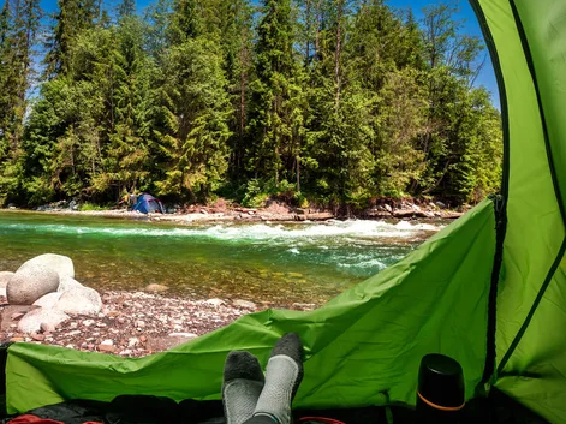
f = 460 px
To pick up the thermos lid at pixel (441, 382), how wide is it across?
8.5cm.
